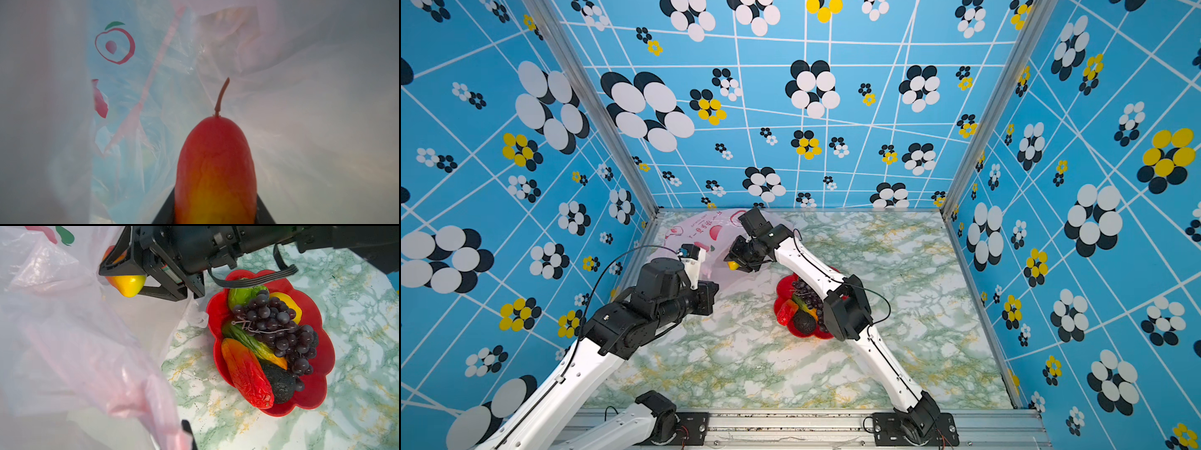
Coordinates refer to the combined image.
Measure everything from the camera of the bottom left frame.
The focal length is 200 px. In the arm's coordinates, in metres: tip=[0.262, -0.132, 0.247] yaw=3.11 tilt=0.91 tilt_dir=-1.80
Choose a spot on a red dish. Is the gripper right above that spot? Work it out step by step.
Red dish: pixel (312, 397)
Spot straight below the gripper: (136, 417)
Gap right in the image ≈ 0.283 m
Gap up in the image ≈ 0.025 m
Image right, in the arm's axes = (cos(yaw), sin(yaw)) = (cos(3.11), sin(3.11)) = (-1.000, 0.032)
Image up, in the arm's axes = (-sin(yaw), cos(yaw)) = (-0.032, -1.000)
Move = gap right × image right + gap up × image up = 0.283 × (-1.000, 0.032) + 0.025 × (-0.032, -1.000) = (-0.284, -0.016) m
Goal = tip + move = (0.262, -0.132) + (-0.284, -0.016) = (-0.022, -0.148) m
Length of the move = √((-0.284)² + (-0.016)²) = 0.284 m
Lined up (within 0.02 m)? 0.284 ≥ 0.02, so no
